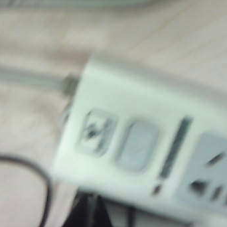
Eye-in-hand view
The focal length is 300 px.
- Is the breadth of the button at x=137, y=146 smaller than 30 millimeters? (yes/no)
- yes
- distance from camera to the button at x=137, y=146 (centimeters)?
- 12.8 centimeters
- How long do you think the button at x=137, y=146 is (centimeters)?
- 2.3 centimeters
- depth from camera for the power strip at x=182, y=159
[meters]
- 0.129 meters
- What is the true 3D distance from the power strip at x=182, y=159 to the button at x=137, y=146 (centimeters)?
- 2.0 centimeters
